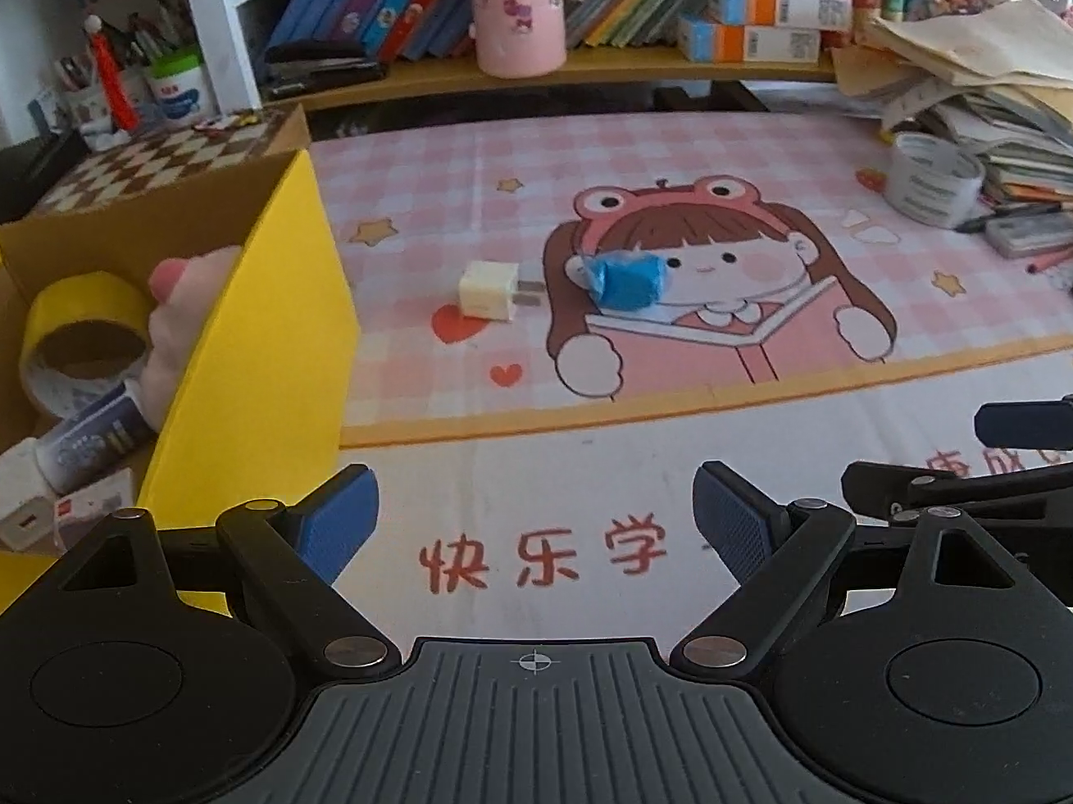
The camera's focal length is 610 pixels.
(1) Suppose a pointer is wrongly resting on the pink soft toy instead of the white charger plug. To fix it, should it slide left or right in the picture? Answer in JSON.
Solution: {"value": "right"}
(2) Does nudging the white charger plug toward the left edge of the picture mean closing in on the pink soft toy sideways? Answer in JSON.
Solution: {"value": "yes"}
